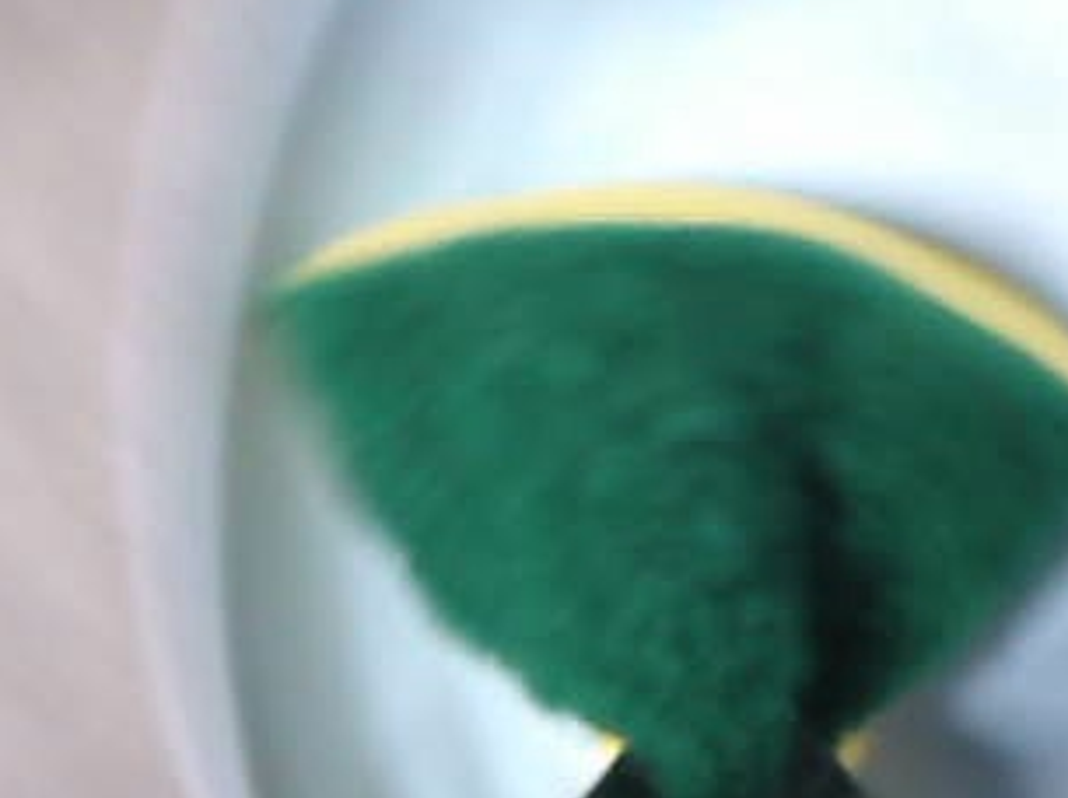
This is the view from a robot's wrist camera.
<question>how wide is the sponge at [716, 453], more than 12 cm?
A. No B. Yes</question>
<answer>A</answer>
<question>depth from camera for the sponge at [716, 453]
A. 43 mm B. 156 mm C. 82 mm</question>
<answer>B</answer>
